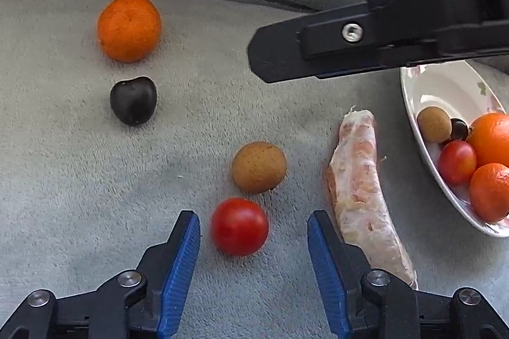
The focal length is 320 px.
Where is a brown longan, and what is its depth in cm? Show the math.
Location: (259, 167)
Edge pixels: (231, 176), (286, 158)
Apparent size = √((286 − 231)² + (176 − 158)²) = 58 px
Physical size ≈ 2.7 cm
Distance from the camera = focal length × physical size ÷ apparent size = 320 × 2.7 ÷ 58 = 14.9 cm
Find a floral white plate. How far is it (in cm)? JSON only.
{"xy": [445, 89], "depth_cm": 25.8}
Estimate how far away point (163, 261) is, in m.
0.087
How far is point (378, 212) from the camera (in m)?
0.147
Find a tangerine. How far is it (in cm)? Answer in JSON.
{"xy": [128, 29], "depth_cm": 14.9}
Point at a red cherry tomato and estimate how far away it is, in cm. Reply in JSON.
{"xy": [240, 226], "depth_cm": 12.7}
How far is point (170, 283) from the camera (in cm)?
7.9
